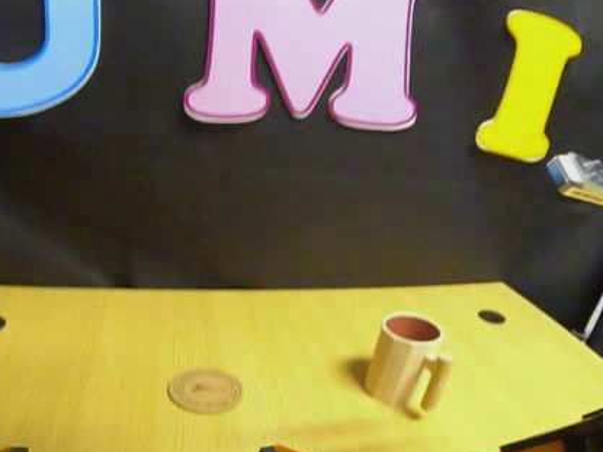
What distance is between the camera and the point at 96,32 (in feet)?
1.680

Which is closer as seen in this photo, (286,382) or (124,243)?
(286,382)

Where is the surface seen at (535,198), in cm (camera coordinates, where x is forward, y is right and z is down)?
(87.2, 49.0, -6.7)

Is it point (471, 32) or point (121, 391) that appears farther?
point (471, 32)

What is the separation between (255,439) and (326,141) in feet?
1.557

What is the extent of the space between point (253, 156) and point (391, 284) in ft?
1.256

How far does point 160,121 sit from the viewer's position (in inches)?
23.66

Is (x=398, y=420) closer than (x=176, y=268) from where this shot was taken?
Yes

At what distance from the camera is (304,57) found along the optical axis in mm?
625

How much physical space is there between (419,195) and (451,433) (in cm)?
45.0

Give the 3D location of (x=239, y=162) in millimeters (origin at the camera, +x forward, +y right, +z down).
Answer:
(668, -88, -105)

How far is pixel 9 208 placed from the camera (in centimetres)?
60.2

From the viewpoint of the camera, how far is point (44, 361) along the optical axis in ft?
1.678

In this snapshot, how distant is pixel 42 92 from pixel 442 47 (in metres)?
0.612

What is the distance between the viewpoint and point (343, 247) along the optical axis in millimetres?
798

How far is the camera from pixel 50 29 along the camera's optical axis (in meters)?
0.486

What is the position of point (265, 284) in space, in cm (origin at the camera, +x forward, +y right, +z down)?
(79.4, -6.0, 11.3)

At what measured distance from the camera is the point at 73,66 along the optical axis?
0.518 m

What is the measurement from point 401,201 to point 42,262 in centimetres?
60.8

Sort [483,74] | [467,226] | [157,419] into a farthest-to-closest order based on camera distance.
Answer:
[467,226], [483,74], [157,419]

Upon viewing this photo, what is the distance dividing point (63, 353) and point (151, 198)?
28.8cm

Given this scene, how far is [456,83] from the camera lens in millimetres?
725

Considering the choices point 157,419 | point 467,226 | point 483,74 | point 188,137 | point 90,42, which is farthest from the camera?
point 467,226
